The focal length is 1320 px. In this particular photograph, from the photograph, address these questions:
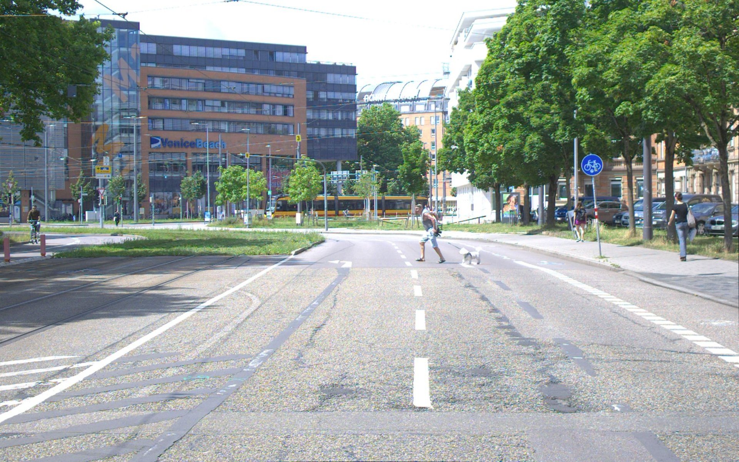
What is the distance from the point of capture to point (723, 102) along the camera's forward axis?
1368 inches

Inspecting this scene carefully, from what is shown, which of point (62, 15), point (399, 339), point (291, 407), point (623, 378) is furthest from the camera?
point (62, 15)

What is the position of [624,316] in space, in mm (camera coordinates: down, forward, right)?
(1308, 19339, 3776)

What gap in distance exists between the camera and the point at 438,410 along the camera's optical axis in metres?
10.2

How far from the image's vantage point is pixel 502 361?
1337 cm

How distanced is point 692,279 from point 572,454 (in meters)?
21.2

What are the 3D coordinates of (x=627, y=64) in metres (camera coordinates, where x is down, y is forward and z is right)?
(-4.27, 35.08, 6.93)

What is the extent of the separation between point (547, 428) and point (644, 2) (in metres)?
34.5

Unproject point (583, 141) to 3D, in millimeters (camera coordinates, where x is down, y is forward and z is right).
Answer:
(-3966, 62461, 10244)

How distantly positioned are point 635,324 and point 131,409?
31.0 ft

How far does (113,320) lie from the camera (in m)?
18.3

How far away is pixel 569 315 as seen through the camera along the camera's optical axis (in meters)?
19.4

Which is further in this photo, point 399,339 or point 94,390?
point 399,339

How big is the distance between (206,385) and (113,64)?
41.7m

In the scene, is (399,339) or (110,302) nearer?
(399,339)

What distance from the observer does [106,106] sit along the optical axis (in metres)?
52.8

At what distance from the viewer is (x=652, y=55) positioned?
35688 mm

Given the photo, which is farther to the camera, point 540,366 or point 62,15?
point 62,15

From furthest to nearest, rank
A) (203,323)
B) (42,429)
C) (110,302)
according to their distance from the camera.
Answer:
(110,302) → (203,323) → (42,429)

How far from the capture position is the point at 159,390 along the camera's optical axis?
1130 cm

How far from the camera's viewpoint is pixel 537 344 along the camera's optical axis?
594 inches

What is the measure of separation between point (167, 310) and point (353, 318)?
3116mm

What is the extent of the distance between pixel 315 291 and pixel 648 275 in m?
9.78
